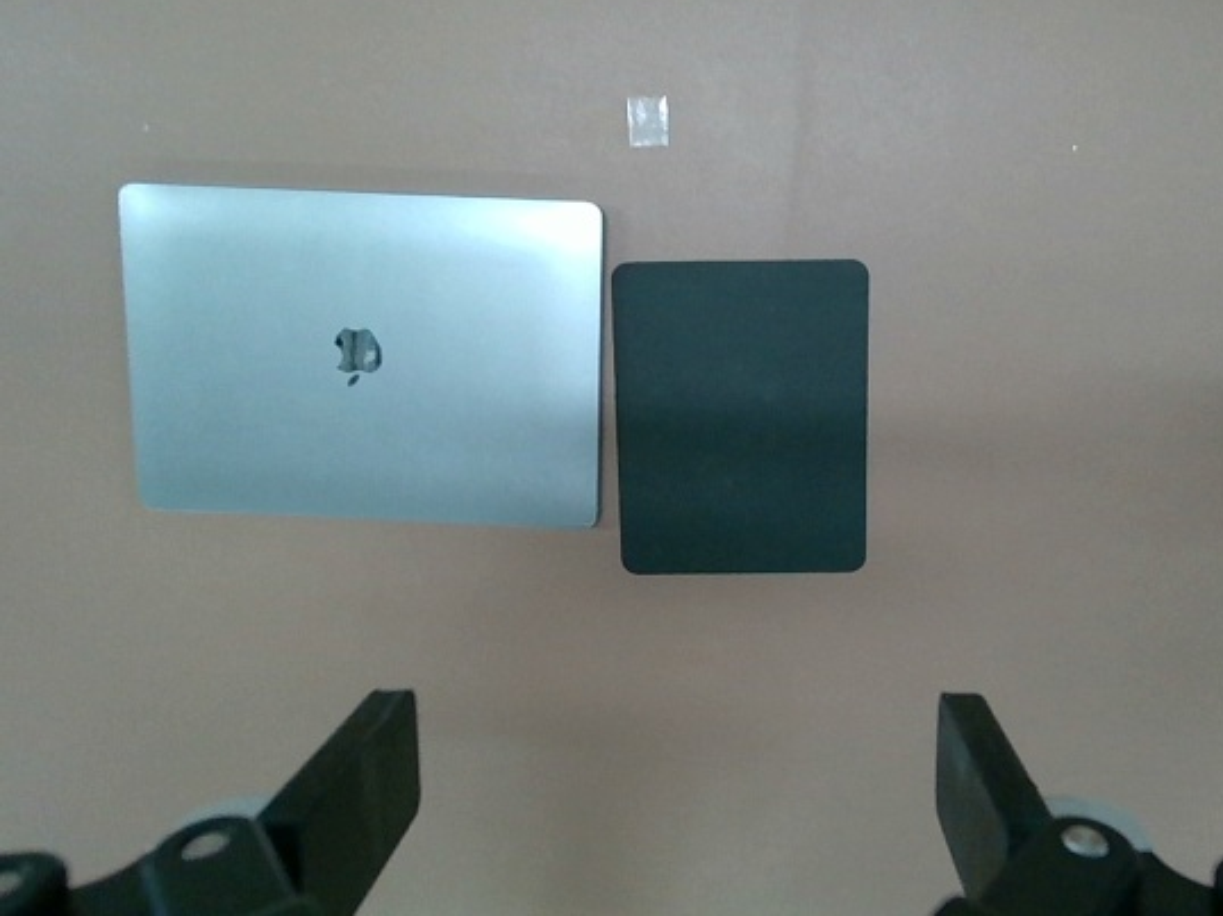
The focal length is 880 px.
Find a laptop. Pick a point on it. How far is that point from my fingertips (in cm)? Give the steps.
Where the fingertips would meet: pixel (679, 713), depth ≈ 16.4 cm
Laptop: pixel (346, 353), depth ≈ 55.3 cm
Ahead = object depth − fingertip depth = 55.3 − 16.4 = 38.9 cm
Right of the fingertips ≈ -23.4 cm
Down from the fingertips ≈ -7.9 cm
Distance = √(ahead² + right² + down²) = √(38.9² + (-23.4)² + (-7.9)²) = 46.1 cm
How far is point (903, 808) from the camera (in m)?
0.626
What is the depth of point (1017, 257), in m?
0.552
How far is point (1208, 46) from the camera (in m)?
0.525
